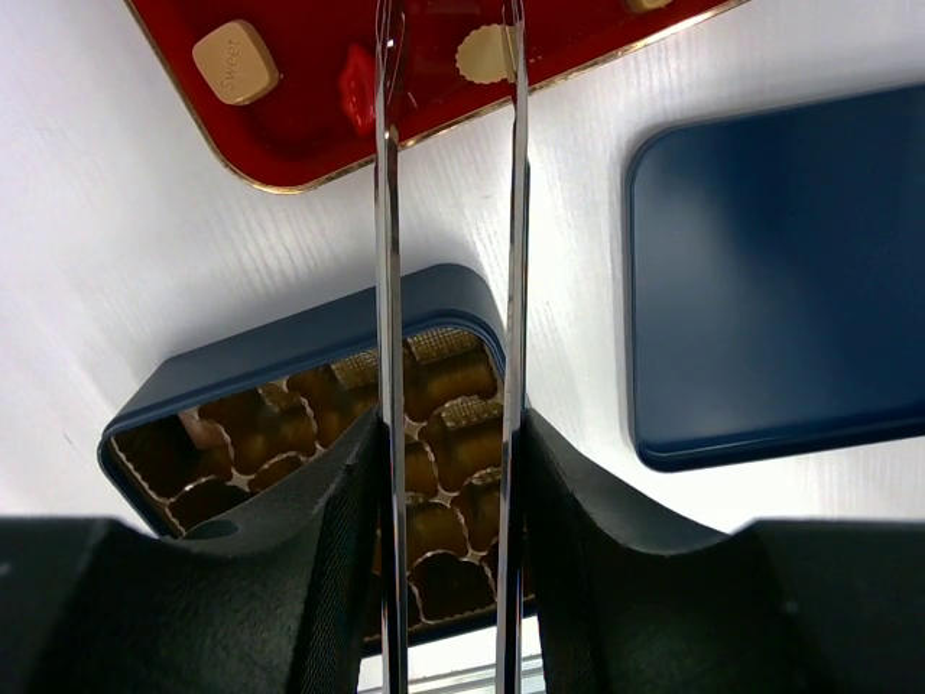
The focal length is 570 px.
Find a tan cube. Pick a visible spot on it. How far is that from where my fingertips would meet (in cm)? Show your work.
Where the fingertips would meet: pixel (451, 419), depth ≈ 14.9 cm
Tan cube: pixel (233, 58), depth ≈ 21.1 cm
Ahead = object depth - fingertip depth = 21.1 - 14.9 = 6.2 cm
Right of the fingertips ≈ -8.3 cm
Down from the fingertips ≈ -12.8 cm
Distance = sqrt(ahead^2 + right^2 + down^2) = sqrt(6.2^2 + (-8.3)^2 + (-12.8)^2) = 16.5 cm
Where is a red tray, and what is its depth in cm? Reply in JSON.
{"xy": [286, 143], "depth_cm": 23.8}
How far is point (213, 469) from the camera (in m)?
0.274
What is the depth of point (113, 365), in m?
0.288
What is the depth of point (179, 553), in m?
0.041
